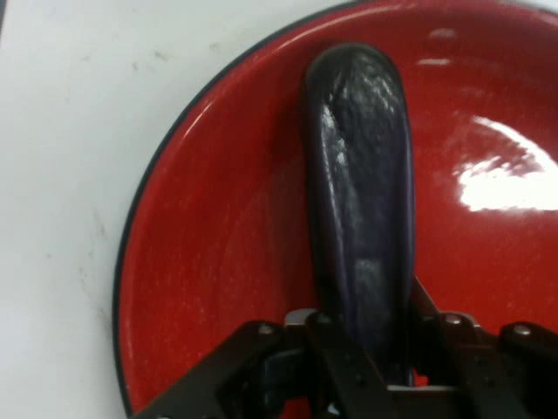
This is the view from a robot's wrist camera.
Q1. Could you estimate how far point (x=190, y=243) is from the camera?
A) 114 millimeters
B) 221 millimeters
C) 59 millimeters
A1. B

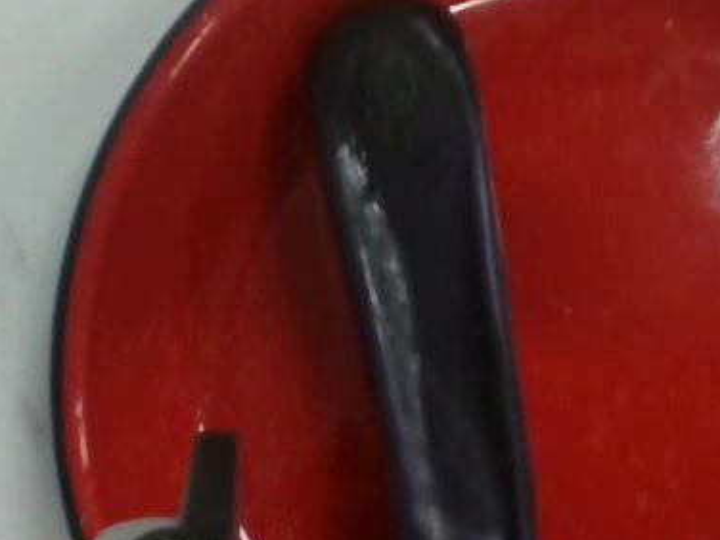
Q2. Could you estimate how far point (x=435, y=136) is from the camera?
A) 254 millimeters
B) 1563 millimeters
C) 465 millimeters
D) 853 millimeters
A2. A

